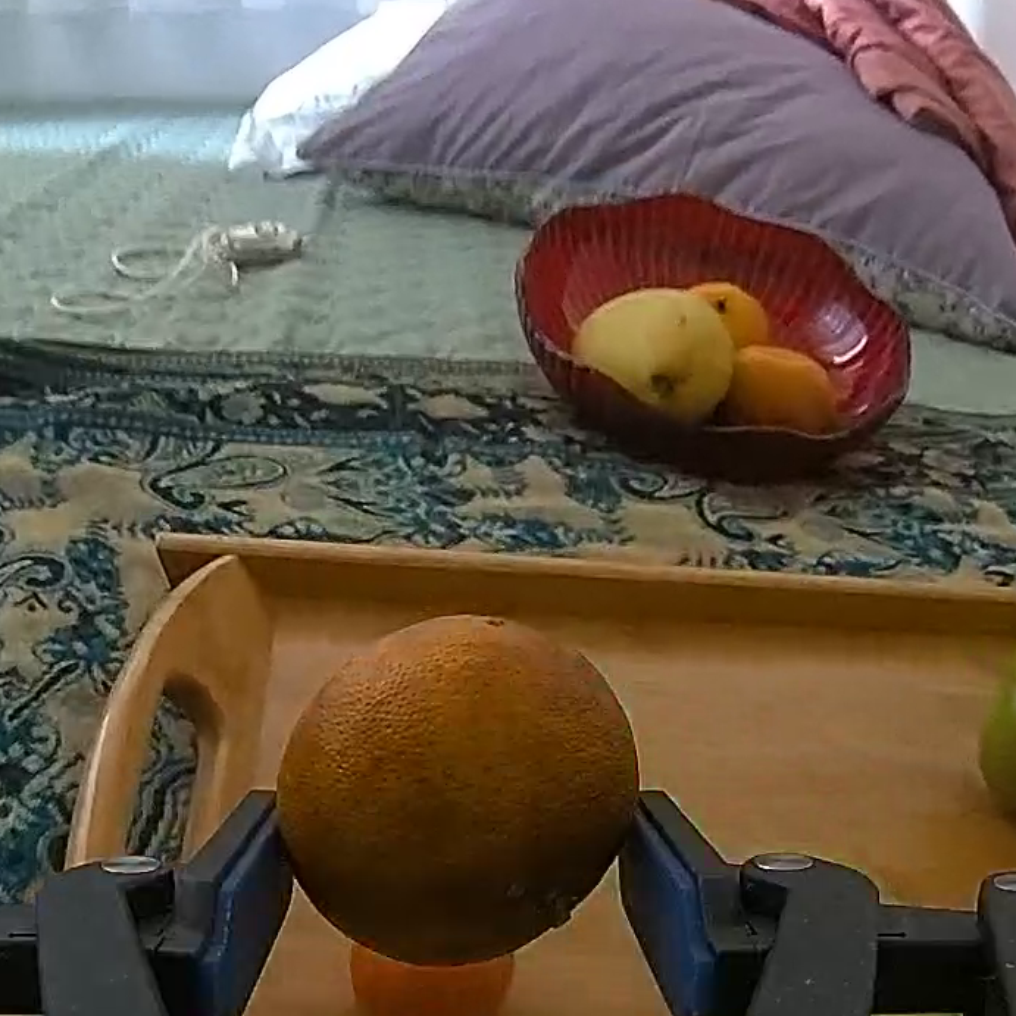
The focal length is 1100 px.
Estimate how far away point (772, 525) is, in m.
0.473
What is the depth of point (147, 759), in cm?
27.9
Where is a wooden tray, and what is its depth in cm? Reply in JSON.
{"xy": [616, 578], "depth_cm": 37.4}
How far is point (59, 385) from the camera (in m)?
0.520
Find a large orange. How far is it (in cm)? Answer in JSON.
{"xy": [456, 788], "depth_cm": 12.4}
